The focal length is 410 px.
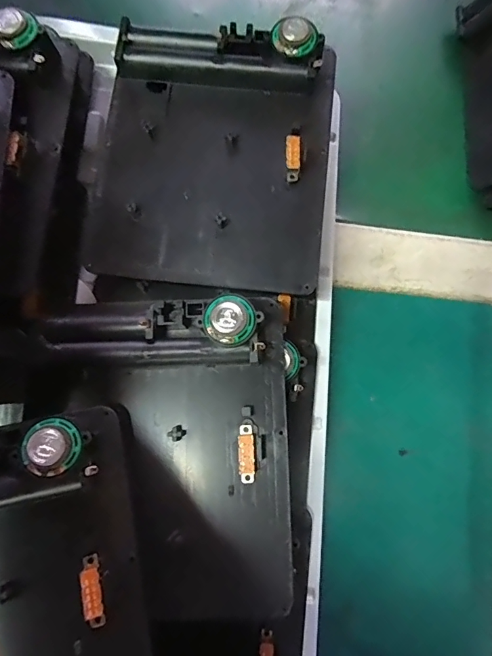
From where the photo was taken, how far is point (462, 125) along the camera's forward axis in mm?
276

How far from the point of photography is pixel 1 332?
6.87 inches

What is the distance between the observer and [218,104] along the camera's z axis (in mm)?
210

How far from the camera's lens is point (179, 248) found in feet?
0.652

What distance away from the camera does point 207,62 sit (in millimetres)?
204

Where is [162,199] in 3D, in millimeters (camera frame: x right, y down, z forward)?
(-41, -63, 204)

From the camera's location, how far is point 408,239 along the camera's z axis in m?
0.250

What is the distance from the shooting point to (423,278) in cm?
24.6

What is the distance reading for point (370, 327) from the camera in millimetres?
239

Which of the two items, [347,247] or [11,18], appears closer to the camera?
[11,18]

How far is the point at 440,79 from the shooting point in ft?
0.920

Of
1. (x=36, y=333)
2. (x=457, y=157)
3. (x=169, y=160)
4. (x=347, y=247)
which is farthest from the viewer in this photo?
(x=457, y=157)

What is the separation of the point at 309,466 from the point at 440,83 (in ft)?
0.870

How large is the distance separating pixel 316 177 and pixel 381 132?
0.108m

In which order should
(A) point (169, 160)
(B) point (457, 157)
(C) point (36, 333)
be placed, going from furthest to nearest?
(B) point (457, 157)
(A) point (169, 160)
(C) point (36, 333)

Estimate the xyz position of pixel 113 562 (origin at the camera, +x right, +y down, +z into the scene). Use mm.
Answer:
(-52, 92, 161)

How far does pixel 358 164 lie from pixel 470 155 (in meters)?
0.076

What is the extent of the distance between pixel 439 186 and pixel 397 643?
0.266 meters

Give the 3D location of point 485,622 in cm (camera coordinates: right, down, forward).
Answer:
(12.6, 15.4, 21.5)

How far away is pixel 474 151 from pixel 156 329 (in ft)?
0.777

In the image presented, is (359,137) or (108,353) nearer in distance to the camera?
(108,353)

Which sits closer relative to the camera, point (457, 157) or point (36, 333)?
point (36, 333)

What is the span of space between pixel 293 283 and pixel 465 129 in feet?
0.609
